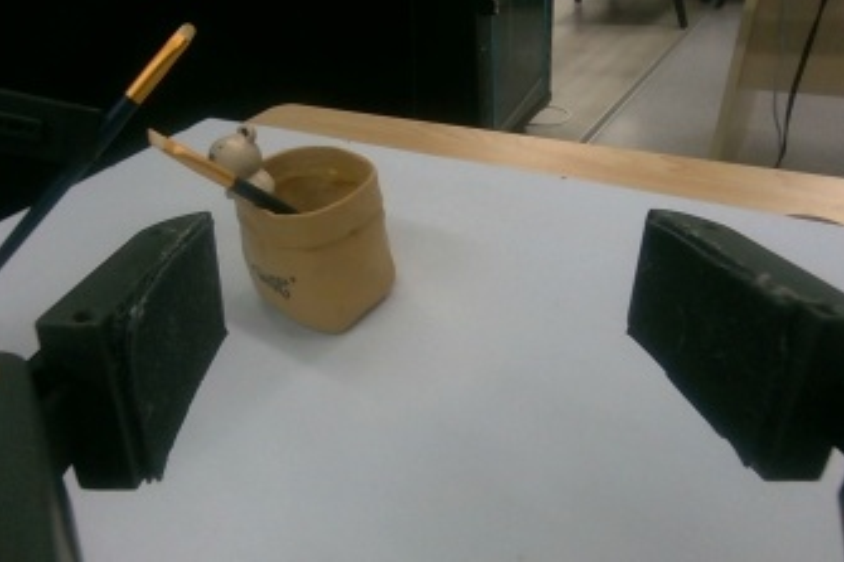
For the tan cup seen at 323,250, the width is 7.3 cm.
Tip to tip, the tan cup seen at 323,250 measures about 10.5 cm.
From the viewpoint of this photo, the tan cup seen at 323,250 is 26.3 cm away.
